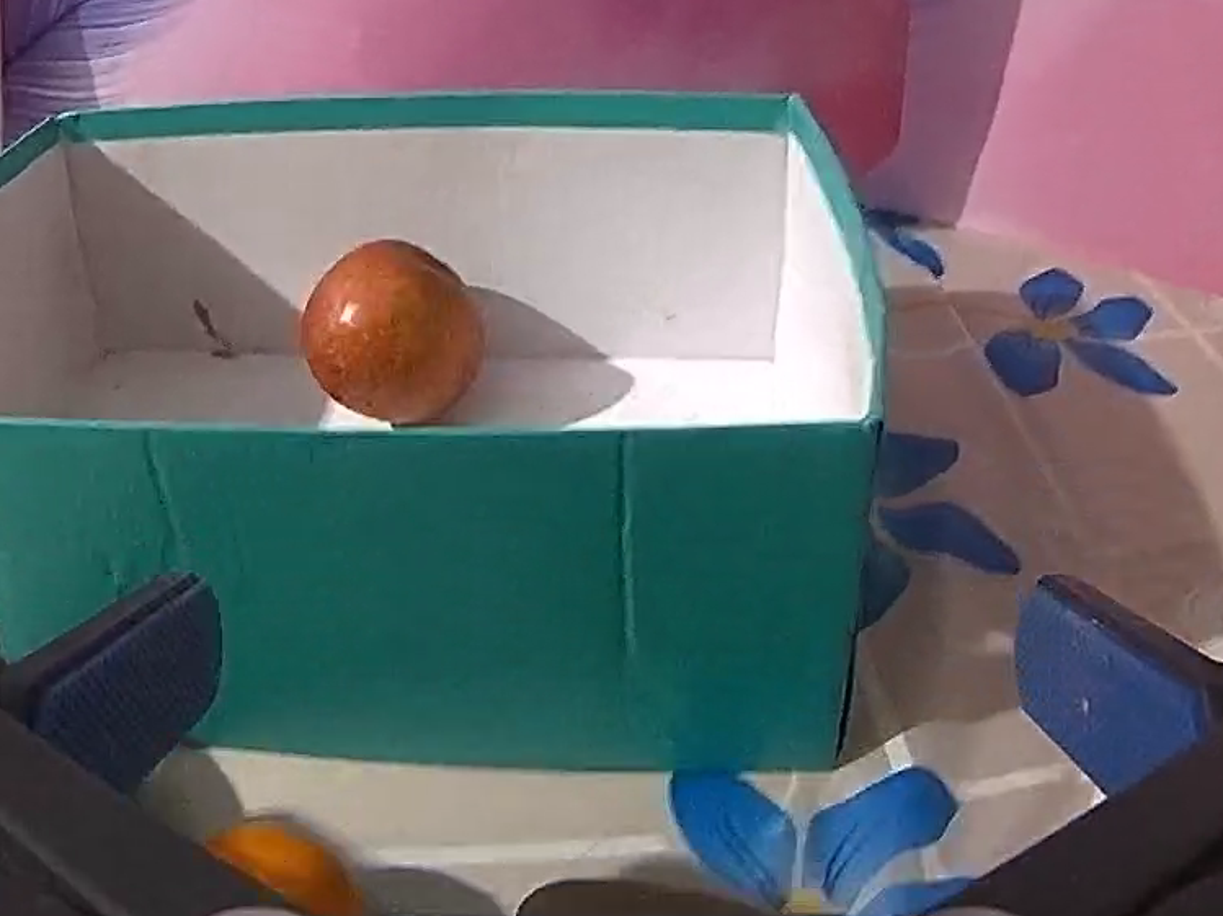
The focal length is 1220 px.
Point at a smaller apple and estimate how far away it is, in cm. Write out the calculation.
Pixel: (394, 343)
Endpoints: (316, 287), (472, 382)
Size in pixels = √((472 - 316)² + (382 - 287)²) = 183 px
True size ≈ 6.4 cm
Distance = focal length × true size / size in pixels = 1220 × 6.4 / 183 = 42.7 cm
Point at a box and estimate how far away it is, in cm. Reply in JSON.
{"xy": [366, 572], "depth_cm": 26.4}
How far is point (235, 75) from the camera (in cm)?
48.5
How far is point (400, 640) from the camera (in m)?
0.274
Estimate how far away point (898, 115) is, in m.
0.524
